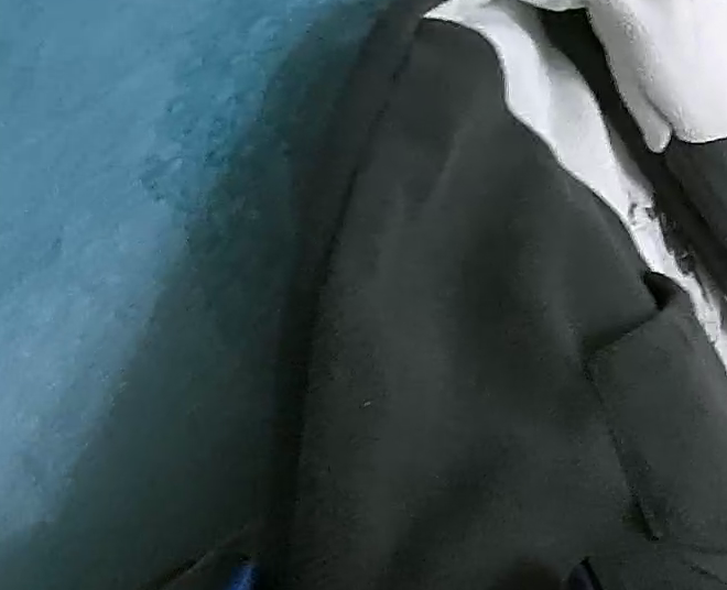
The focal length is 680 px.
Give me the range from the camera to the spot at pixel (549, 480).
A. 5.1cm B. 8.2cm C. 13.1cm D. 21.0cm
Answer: C
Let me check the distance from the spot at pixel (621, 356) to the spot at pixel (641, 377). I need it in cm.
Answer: 0.7cm
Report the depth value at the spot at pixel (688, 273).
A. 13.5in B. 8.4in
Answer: A
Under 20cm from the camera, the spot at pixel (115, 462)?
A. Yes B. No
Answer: A
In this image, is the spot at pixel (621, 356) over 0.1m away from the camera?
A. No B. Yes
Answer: B
